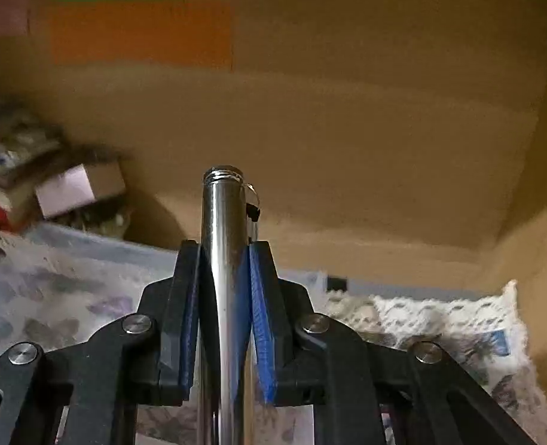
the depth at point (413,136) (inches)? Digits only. 12.9
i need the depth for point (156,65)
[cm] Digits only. 31.6
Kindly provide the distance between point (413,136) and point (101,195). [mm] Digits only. 307
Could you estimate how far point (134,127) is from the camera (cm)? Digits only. 35.3
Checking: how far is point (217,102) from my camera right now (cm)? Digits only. 33.1
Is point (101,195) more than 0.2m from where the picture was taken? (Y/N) Y
